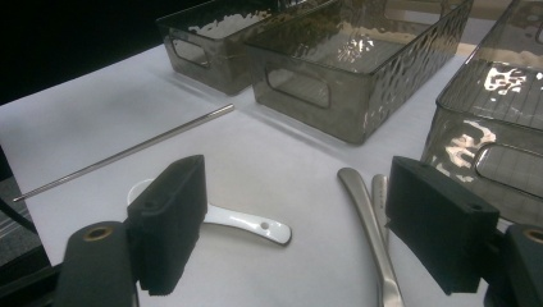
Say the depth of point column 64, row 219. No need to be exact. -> 25 centimetres.
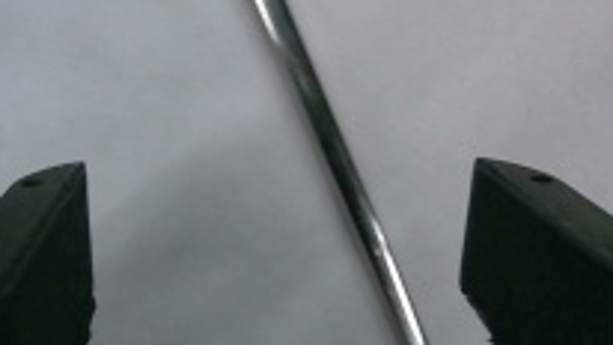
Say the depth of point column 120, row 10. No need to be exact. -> 13 centimetres.
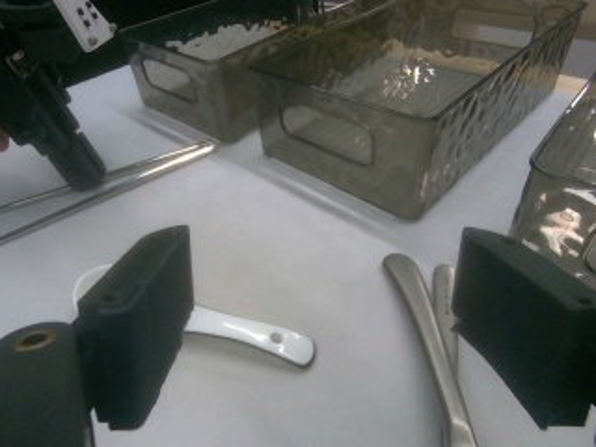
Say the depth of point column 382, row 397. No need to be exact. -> 19 centimetres.
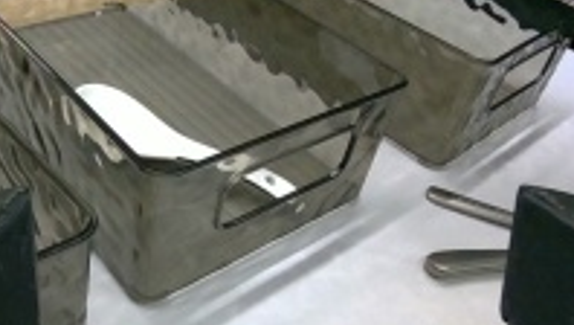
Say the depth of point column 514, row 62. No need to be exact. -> 38 centimetres.
